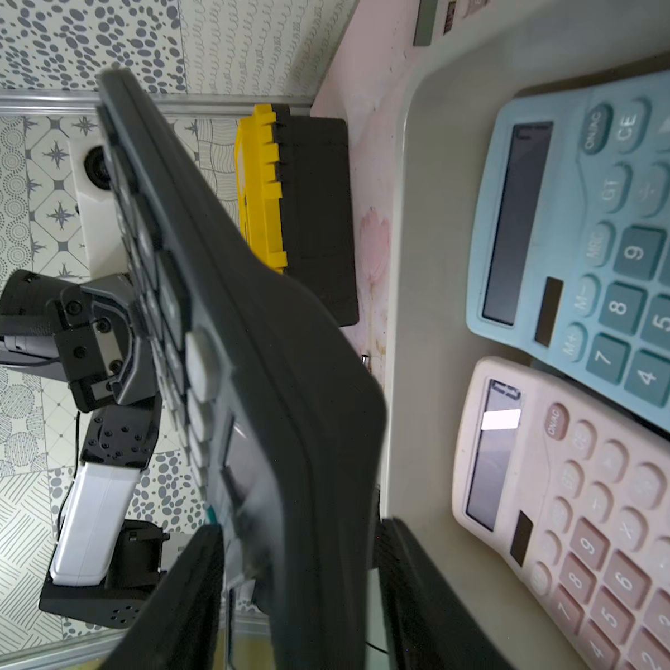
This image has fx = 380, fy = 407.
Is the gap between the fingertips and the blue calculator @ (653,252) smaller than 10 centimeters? no
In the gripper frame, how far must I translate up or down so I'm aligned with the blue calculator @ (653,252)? 4.8 centimeters up
